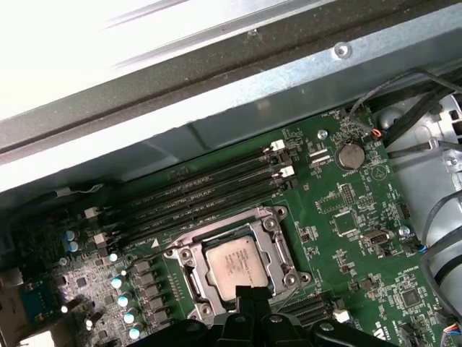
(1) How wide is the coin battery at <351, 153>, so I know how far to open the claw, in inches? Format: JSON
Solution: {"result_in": 0.8}
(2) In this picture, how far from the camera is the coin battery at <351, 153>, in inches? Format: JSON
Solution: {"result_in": 8.7}
